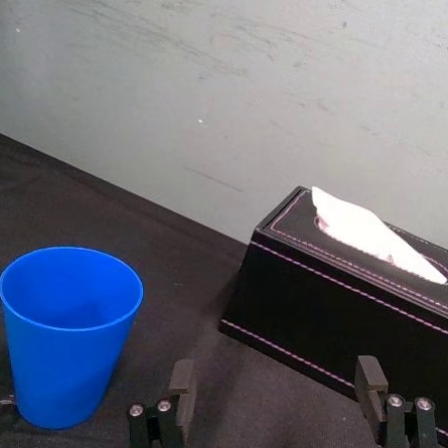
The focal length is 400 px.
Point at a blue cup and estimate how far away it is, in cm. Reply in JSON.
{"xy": [69, 333], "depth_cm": 16.6}
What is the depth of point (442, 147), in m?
0.58
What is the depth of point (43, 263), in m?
0.21
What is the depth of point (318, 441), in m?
0.26
